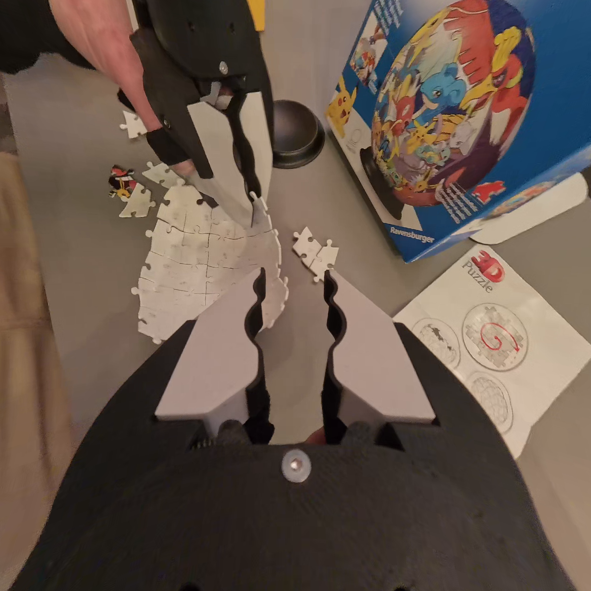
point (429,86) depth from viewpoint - 17.8 centimetres
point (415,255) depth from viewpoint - 22.7 centimetres
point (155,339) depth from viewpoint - 20.0 centimetres
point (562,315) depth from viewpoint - 24.8 centimetres
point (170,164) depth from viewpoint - 18.7 centimetres
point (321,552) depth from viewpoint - 3.9 centimetres
